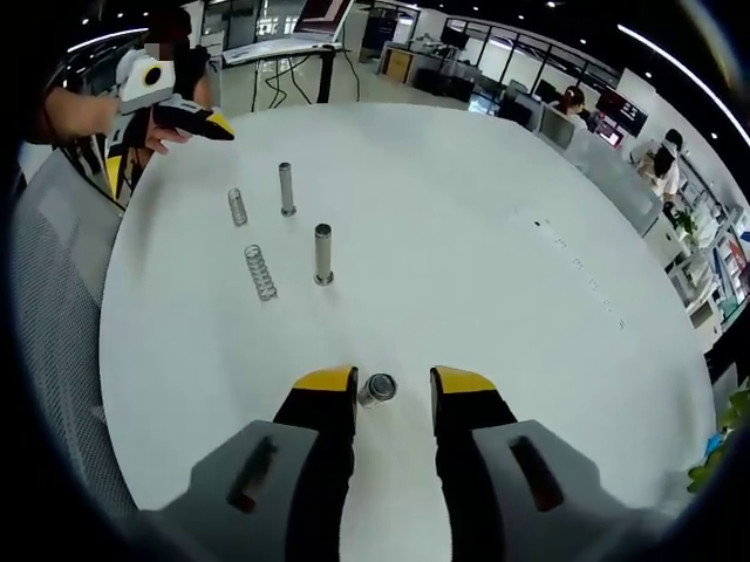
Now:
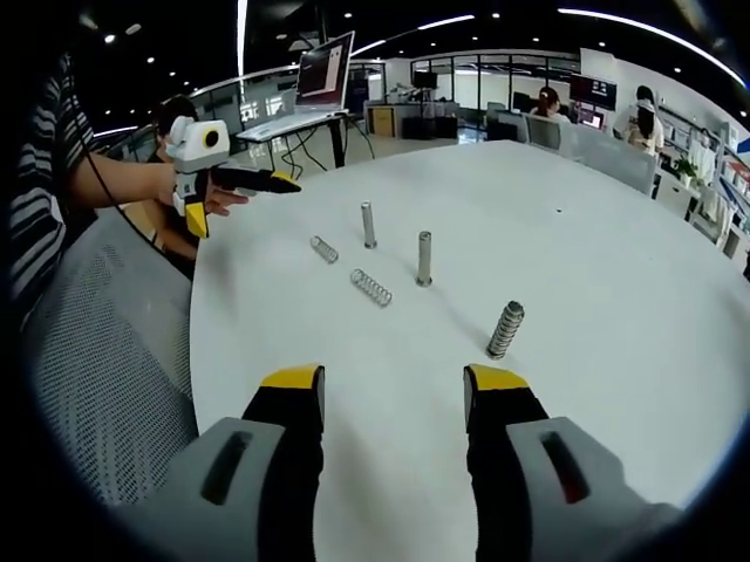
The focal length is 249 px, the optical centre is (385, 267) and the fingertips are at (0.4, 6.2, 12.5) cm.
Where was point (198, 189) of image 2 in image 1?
[128, 134]
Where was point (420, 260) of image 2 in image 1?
[317, 256]
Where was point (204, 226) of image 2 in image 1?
[116, 181]
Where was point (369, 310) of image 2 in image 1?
[251, 300]
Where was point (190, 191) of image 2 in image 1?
[117, 139]
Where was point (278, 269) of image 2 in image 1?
[193, 222]
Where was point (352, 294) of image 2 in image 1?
[243, 273]
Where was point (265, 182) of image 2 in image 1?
[200, 125]
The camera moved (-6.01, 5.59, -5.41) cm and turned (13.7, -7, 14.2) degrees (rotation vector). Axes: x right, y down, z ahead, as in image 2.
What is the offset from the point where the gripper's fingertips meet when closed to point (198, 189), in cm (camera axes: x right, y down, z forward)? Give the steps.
In image 1: (128, 134)
Lens distortion: too large to triangulate
Estimated depth ≈ 20.6 cm
Right of the camera ≈ -20.5 cm
Down from the camera ≈ -8.6 cm
From the fingertips = (right, down, depth) − fingertips = (-20.5, -8.6, 20.6) − (0.4, 6.2, 12.5) = (-20.9, -14.8, 8.1) cm
Between the fingers? no
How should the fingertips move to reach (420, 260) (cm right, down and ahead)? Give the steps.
In image 1: (317, 256)
Lens distortion: small
Without the rotation = (317, 256) rotated by (-13.7, 7, -14.2) degrees = (354, 329)
Parallax in y = 329 − 260 = 69 px
Pixels from centre = 329 − 267 = 62 px
Depth = (focal length × move down − pixels from centre × move ahead) / parallax = (249 × 5.59 − 62 × (-5.41)) / 69 = (1391.91 − (-335.42)) / 69 = 1727.33 / 69 = 25.0 cm
Right of the camera = (x − centre x) × depth / focal length = (420 − 385) × 25.0 / 249 = 3.5 cm
Down from the camera = (y − centre y) × depth / focal length = (260 − 267) × 25.0 / 249 = -0.7 cm
From the fingertips = (right, down, depth) − fingertips = (3.5, -0.7, 25.0) − (0.4, 6.2, 12.5) = (3.1, -6.9, 12.5) cm
Between the fingers? no
